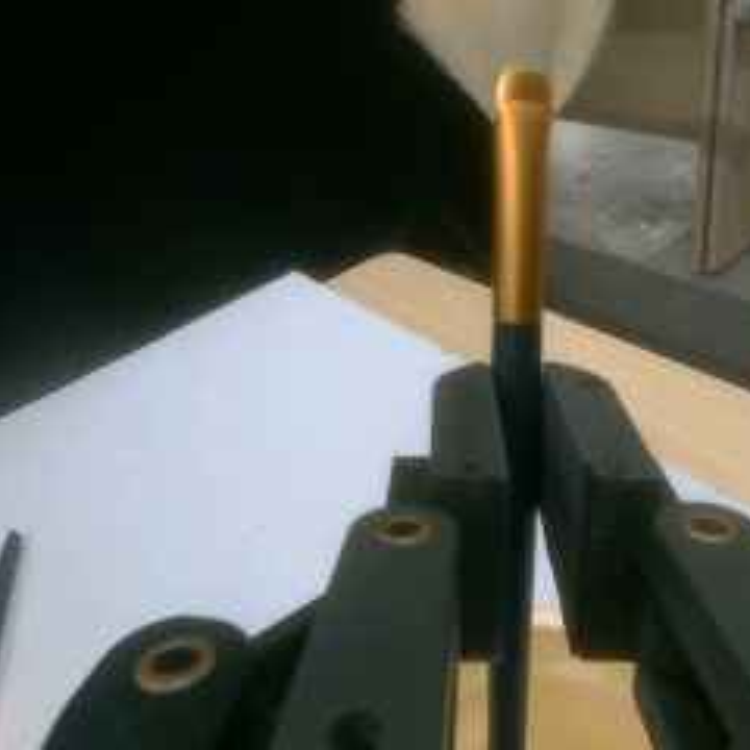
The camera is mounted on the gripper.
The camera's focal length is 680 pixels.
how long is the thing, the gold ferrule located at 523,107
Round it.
My estimate is 3 centimeters.

